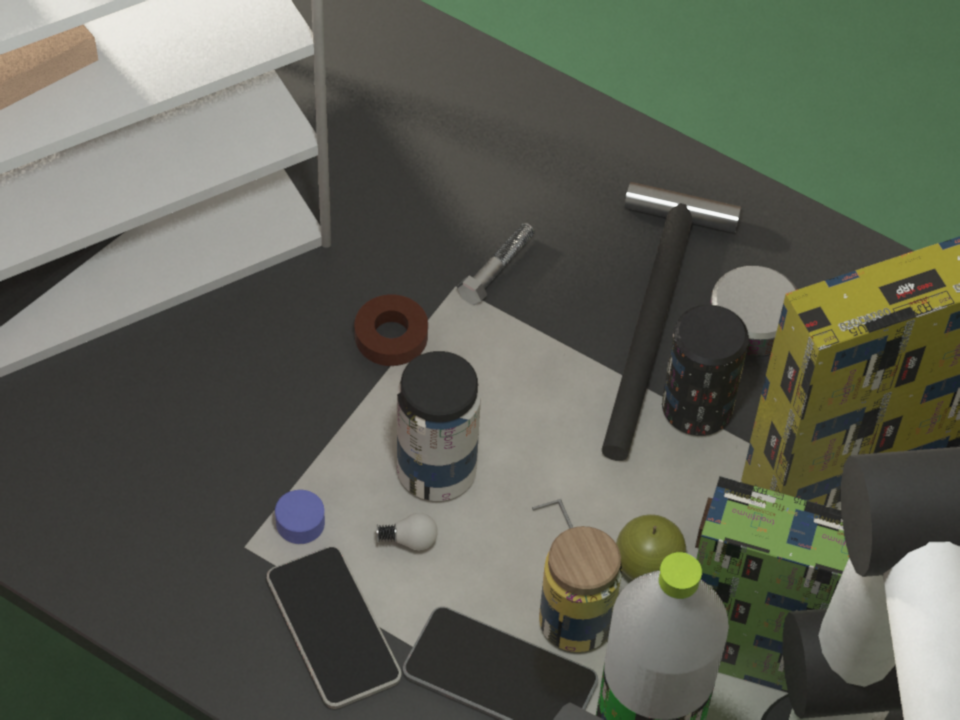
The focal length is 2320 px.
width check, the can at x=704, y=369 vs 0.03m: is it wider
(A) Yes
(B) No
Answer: (A) Yes
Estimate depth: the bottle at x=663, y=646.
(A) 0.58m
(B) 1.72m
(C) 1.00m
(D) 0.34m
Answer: (B) 1.72m
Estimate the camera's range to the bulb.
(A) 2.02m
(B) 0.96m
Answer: (A) 2.02m
